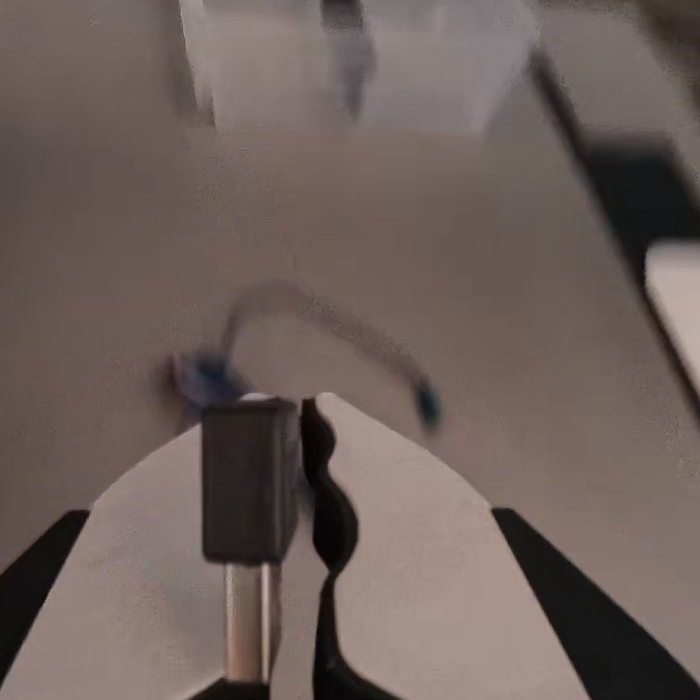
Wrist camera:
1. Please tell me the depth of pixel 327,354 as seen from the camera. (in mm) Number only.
481
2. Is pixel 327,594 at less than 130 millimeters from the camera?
yep
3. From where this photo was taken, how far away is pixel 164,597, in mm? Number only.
76
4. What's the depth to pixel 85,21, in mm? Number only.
674
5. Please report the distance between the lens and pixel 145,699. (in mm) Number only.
62
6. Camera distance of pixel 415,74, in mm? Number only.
625
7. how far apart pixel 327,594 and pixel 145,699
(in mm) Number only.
25
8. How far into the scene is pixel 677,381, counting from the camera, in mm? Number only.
535
